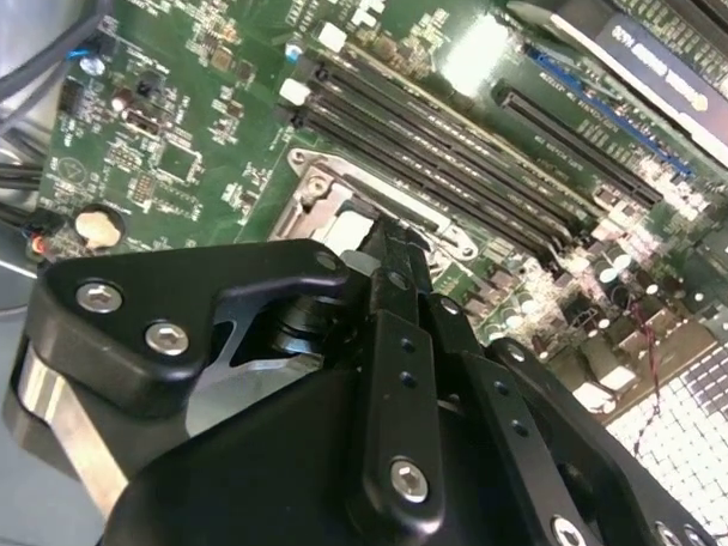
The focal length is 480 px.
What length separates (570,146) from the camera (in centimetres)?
19.7

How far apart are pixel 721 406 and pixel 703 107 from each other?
15.2 cm

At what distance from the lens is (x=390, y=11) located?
0.577 ft

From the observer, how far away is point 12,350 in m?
0.203

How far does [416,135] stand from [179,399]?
0.527 feet

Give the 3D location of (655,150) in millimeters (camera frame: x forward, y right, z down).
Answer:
(202, 125, -52)

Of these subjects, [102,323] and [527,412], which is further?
[527,412]

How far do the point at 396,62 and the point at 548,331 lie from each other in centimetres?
16.8

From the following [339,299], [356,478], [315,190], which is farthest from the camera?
[315,190]

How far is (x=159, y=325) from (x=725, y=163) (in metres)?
0.155

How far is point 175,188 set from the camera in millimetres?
217

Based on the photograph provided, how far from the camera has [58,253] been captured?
0.236 meters

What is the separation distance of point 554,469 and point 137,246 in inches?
8.60

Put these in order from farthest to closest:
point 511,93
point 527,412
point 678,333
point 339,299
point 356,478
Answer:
1. point 678,333
2. point 511,93
3. point 339,299
4. point 527,412
5. point 356,478

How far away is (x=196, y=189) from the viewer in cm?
21.7

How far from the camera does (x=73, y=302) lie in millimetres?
67

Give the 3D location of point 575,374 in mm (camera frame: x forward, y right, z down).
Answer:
(260, 116, 56)

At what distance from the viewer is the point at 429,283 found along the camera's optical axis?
13.7cm

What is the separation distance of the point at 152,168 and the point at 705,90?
20.4 centimetres

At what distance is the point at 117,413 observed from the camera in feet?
0.220

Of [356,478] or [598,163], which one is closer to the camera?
[356,478]

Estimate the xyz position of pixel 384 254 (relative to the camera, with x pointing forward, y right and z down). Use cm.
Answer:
(13.5, 0.6, -0.5)

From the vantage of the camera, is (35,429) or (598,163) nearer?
(35,429)
